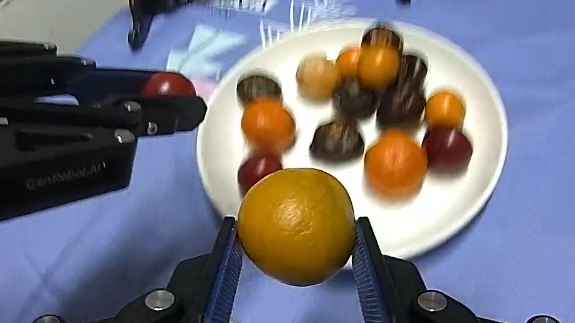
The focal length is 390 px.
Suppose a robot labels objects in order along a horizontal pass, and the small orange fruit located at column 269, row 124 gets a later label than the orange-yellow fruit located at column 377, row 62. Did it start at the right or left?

right

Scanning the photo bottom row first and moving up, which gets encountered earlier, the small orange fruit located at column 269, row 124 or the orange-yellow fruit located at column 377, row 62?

the small orange fruit

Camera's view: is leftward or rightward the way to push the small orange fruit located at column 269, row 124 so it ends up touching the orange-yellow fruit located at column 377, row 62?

rightward

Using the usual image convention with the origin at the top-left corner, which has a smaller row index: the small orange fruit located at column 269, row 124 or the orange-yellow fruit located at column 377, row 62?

the orange-yellow fruit

